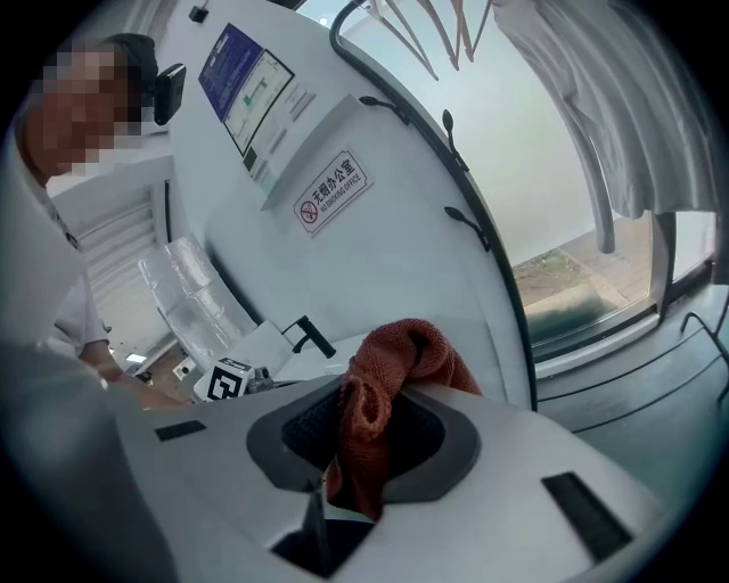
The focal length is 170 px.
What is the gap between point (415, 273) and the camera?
429mm

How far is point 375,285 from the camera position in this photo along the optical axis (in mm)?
498

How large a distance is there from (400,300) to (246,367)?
0.40m

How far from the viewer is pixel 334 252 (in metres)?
0.51

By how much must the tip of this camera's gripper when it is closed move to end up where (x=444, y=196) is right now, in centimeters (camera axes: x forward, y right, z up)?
(18.9, 16.5, 23.5)

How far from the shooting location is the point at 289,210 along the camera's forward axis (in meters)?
0.50

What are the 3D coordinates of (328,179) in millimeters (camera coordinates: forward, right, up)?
(403, -94, 288)

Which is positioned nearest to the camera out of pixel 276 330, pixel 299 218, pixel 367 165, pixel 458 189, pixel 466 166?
pixel 466 166

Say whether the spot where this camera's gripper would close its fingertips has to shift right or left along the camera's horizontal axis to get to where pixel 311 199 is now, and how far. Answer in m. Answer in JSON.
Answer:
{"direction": "left", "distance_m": 0.145}

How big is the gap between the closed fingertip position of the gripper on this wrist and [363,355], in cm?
2.1

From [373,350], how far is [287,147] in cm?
51.3

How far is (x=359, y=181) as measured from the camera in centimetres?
37.8

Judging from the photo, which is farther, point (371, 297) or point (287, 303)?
point (287, 303)

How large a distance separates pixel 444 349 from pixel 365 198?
0.40 metres

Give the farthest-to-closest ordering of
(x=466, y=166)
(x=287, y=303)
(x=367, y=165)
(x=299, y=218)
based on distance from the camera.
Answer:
(x=287, y=303) > (x=299, y=218) > (x=367, y=165) > (x=466, y=166)

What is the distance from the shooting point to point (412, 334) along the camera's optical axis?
95 millimetres

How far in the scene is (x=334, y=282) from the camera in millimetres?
562

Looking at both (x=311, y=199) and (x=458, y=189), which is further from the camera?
(x=311, y=199)

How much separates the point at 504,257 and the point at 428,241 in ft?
0.54

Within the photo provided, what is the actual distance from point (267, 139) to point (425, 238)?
1.670ft

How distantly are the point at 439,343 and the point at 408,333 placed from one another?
19 millimetres

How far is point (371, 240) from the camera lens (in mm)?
440

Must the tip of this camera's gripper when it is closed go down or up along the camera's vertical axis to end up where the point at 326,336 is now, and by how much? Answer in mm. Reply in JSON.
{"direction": "down", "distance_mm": 153}

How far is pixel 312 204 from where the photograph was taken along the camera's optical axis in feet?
1.50

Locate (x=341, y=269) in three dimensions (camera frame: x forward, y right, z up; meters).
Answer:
(0.525, -0.072, 0.061)

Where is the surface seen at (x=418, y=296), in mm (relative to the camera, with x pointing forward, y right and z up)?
(456, 148, -21)

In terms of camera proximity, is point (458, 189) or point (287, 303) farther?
point (287, 303)
